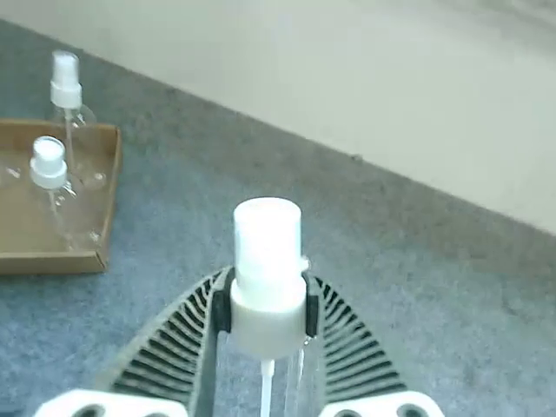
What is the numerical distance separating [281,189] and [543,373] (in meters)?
0.34

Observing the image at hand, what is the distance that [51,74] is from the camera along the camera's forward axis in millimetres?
497

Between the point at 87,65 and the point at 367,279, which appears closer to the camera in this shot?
the point at 367,279

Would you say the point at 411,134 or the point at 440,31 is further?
the point at 411,134

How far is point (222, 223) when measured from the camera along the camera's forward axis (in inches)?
17.05

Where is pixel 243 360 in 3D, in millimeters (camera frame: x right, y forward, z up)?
(-41, 365, -141)

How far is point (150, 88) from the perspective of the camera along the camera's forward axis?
51.2 centimetres

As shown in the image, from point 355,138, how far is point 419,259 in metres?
0.16

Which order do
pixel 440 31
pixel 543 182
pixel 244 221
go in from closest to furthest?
1. pixel 244 221
2. pixel 440 31
3. pixel 543 182

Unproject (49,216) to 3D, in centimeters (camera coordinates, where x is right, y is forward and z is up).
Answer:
(-24.2, 40.1, -0.8)

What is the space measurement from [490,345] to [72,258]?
42.2 cm

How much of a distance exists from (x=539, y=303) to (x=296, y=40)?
403 mm

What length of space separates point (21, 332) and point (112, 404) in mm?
347

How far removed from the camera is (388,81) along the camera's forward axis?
399mm

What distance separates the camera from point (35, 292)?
36.2 centimetres

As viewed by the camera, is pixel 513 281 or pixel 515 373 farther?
pixel 513 281

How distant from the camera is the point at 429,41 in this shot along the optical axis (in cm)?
35.4

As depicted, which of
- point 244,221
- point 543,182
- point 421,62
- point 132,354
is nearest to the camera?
point 132,354

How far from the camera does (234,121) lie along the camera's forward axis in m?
0.51

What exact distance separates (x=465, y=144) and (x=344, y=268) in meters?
0.19

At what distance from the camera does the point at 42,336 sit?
345mm

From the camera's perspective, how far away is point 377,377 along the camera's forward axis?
85mm

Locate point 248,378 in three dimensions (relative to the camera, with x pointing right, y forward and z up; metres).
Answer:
(-0.036, 0.358, -0.154)
